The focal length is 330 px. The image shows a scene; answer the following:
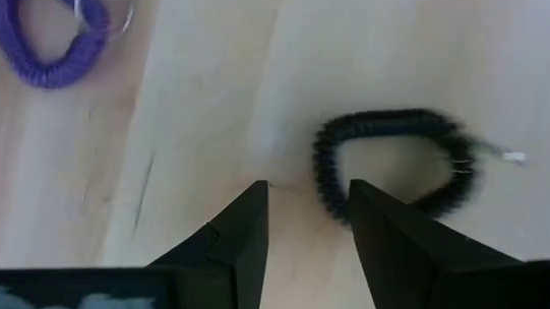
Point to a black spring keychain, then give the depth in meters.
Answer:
(392, 165), 0.114 meters

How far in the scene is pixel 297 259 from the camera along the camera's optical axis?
0.402ft

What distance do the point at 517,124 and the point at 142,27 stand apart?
0.455 ft

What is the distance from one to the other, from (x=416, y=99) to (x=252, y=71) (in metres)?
0.059

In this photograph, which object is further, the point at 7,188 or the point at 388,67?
the point at 7,188

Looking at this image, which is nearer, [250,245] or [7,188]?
[250,245]

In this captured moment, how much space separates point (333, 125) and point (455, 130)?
0.133 ft

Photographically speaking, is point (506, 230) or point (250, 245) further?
point (506, 230)

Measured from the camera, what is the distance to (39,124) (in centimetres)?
13.1

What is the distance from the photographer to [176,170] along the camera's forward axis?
12.6cm

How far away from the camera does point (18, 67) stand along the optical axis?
0.409 ft

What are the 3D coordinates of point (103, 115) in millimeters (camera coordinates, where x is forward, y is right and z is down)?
(128, -66, -15)

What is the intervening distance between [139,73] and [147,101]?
11 mm

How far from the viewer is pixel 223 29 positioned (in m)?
0.120

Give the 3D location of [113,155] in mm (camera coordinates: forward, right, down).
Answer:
(128, -62, 0)

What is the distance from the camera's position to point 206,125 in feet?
0.405

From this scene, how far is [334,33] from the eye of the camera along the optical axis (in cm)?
11.5

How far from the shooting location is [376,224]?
84mm
